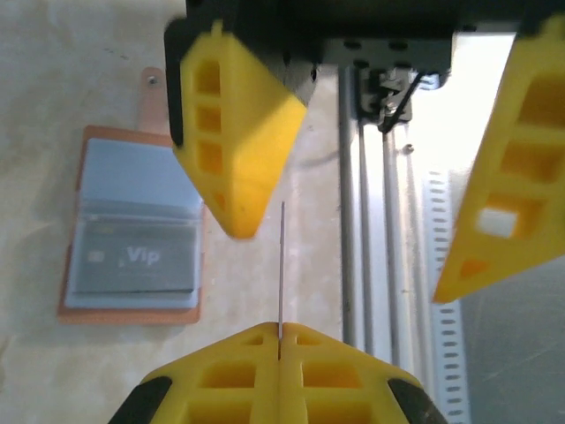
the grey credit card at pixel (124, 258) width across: 2.1 inches.
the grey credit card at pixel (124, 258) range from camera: 10.6 inches.
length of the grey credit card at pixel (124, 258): 3.7 inches.
